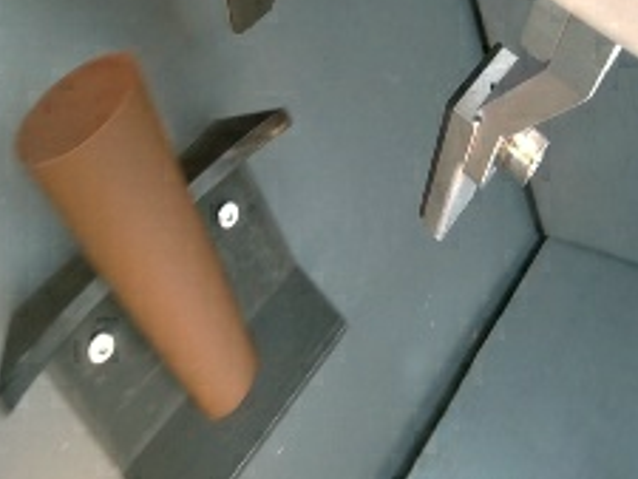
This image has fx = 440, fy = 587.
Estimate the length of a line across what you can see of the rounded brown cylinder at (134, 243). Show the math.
Physical size ≈ 14.2 cm
Opposite edges: (65, 78), (205, 412)
Apparent size = √((205 - 65)² + (412 - 78)²) = 362 px
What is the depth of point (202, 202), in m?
0.228
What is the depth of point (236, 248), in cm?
23.9
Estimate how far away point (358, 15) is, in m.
0.285
